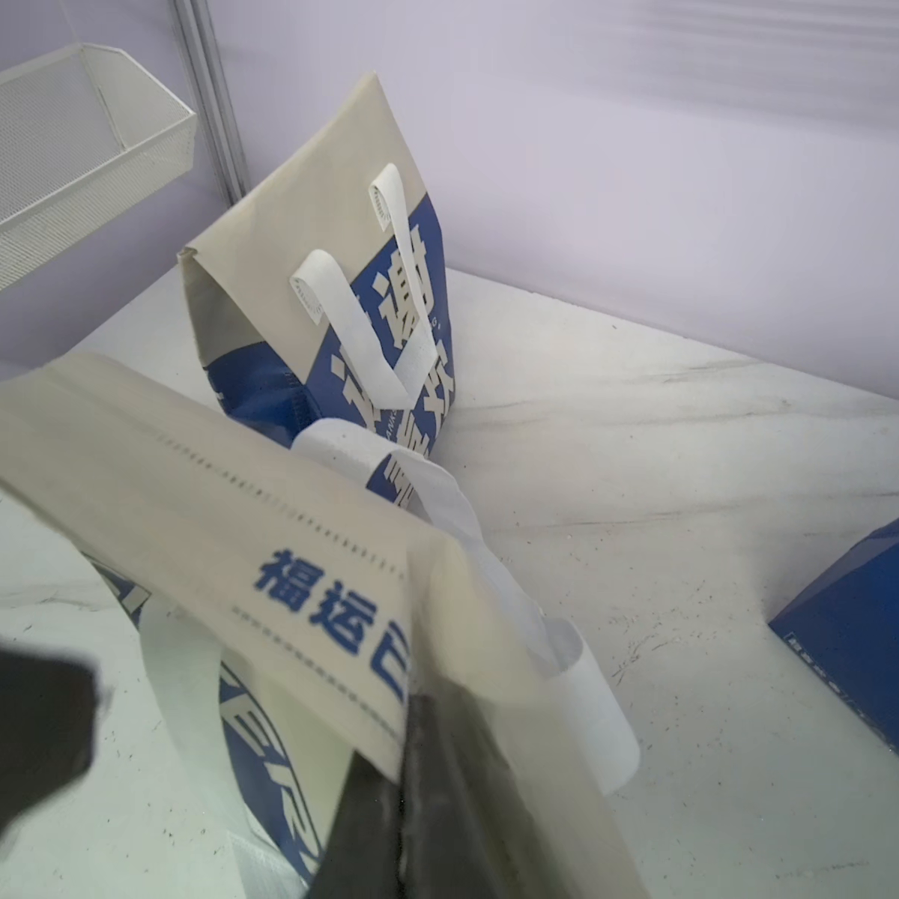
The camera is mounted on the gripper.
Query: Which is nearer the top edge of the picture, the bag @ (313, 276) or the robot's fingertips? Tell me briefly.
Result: The bag @ (313, 276) is nearer the top of the picture than the robot's fingertips.
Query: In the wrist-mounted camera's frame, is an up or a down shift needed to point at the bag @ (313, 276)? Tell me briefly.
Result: In image space, the end effector points at the bag @ (313, 276) after moving up.
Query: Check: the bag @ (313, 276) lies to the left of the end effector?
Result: Yes
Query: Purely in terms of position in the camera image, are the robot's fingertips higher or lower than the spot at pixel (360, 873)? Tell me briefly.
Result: The robot's fingertips are higher in the camera image.
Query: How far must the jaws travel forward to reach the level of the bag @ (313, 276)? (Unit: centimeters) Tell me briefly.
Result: The axial distance from the jaws to the bag @ (313, 276) is 21.1 centimetres.
